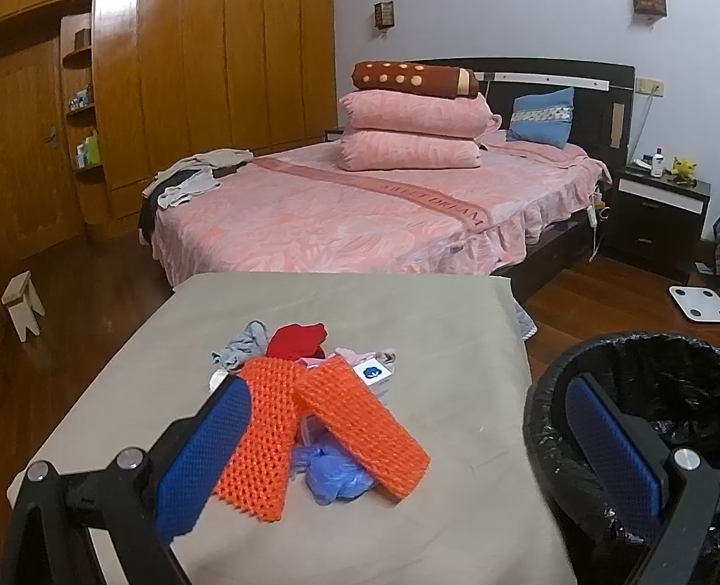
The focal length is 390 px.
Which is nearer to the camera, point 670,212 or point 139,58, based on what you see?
point 670,212

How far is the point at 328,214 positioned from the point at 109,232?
2.589 m

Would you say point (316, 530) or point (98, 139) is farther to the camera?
point (98, 139)

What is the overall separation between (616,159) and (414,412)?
2.058 m

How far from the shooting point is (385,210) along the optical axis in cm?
111.1

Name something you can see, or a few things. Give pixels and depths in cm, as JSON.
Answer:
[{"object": "small white box", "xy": [373, 374], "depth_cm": 36.8}, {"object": "table", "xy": [345, 552], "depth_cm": 25.6}]

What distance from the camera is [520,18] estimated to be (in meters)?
1.824

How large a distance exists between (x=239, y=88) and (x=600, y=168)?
2.884 metres

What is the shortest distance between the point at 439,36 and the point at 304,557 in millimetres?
3052

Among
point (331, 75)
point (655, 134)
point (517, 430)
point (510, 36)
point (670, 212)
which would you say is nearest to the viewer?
point (517, 430)

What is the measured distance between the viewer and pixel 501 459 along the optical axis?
12.37 inches

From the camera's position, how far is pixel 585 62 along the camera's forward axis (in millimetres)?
1614

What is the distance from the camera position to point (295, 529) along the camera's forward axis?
277 millimetres

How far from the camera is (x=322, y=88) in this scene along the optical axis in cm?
341.4

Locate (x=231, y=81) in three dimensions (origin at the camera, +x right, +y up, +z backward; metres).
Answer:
(-1.167, 1.783, -2.837)

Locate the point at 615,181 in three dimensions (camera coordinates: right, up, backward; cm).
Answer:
(125.2, 54.8, -154.4)

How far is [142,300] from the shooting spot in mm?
1789

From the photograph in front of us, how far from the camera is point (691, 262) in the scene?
4.303 feet
